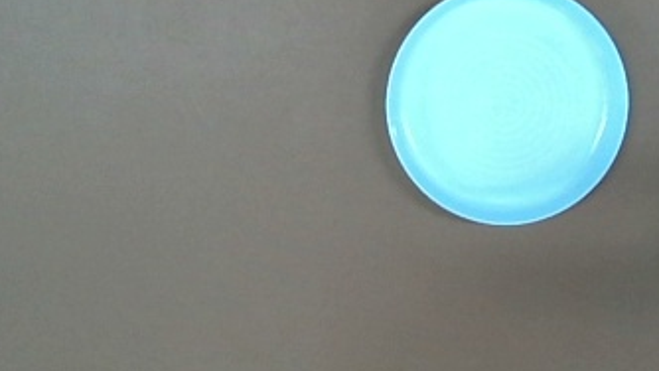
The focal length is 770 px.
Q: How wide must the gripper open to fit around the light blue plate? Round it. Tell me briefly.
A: The width across the light blue plate works out to 19 centimeters.
